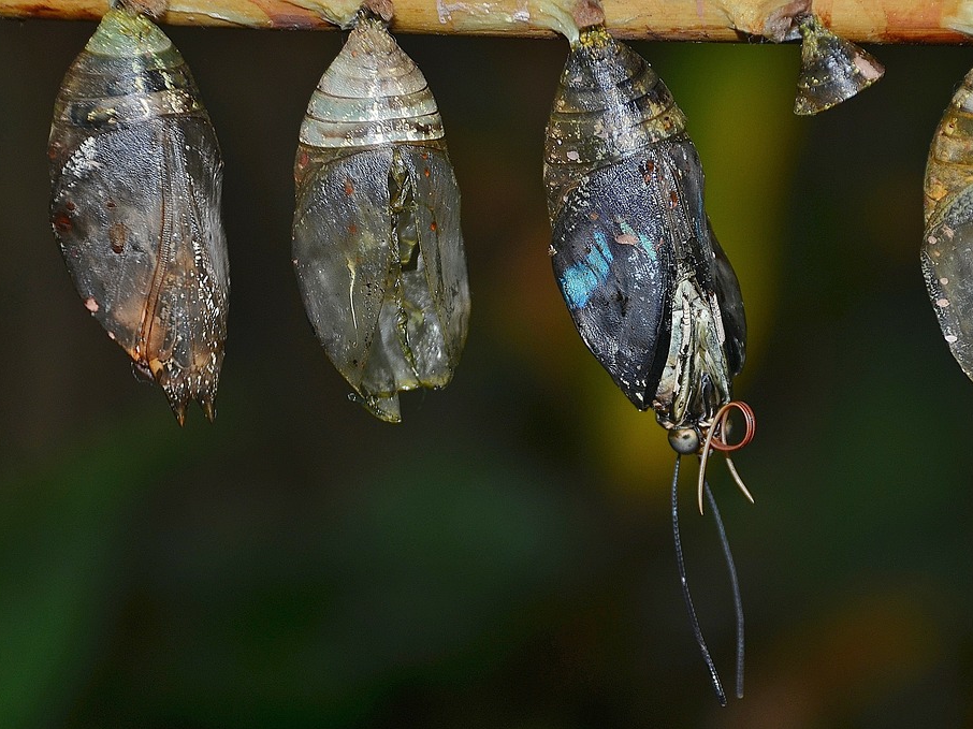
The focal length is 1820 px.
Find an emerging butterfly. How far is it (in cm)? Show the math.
Pixel: (648, 265)
Endpoints: (587, 29), (741, 695)
Apparent span = sqrt((741 - 587)^2 + (695 - 29)^2) = 684 px
Real span ≈ 5.3 cm
Depth = focal length * real span / apparent span = 1820 * 5.3 / 684 = 14.1 cm
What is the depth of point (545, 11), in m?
0.138
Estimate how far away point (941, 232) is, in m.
0.144
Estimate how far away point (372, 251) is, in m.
0.144
